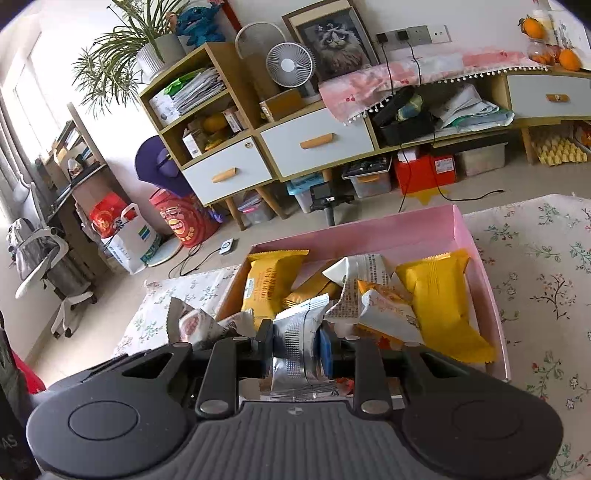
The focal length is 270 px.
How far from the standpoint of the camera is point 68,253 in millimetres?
1644

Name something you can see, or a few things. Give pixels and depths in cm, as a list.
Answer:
- pink box (424,229): 27.0 cm
- silver packet (295,339): 12.5 cm
- yellow packet (267,284): 26.9 cm

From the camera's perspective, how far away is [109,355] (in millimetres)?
1006

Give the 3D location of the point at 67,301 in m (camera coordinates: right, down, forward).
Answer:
(-1.682, 0.297, 1.471)

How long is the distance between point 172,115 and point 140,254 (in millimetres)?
903

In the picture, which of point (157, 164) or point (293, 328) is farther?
point (157, 164)

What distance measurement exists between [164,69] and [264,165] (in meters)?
0.586

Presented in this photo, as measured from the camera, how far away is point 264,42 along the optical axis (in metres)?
0.819

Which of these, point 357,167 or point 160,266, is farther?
point 160,266

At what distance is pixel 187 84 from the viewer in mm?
789

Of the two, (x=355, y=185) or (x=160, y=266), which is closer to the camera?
(x=355, y=185)

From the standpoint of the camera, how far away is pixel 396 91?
0.704 meters

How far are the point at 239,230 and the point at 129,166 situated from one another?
0.879 meters

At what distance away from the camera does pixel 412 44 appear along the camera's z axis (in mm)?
742

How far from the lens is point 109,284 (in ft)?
5.331

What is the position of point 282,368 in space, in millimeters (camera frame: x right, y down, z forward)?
(-7, 51, 123)

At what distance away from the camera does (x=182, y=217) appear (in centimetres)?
127.4

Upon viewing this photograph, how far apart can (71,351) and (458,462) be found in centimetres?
191.2
